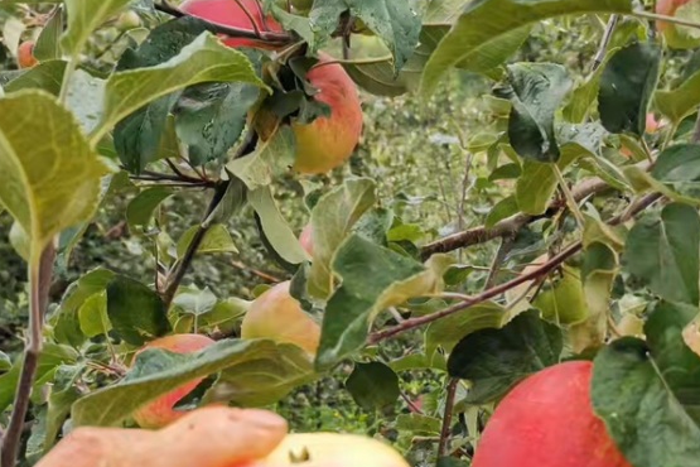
the point at (x=191, y=447) to the green leaf seen at (x=192, y=370) straight line: 2.2cm
depth to the green leaf seen at (x=192, y=370): 40.3cm
far object the point at (x=256, y=441) vs the point at (x=624, y=87): The point at (x=624, y=87)
est. distance the point at (x=624, y=87) to the point at (x=256, y=441): 17.7cm
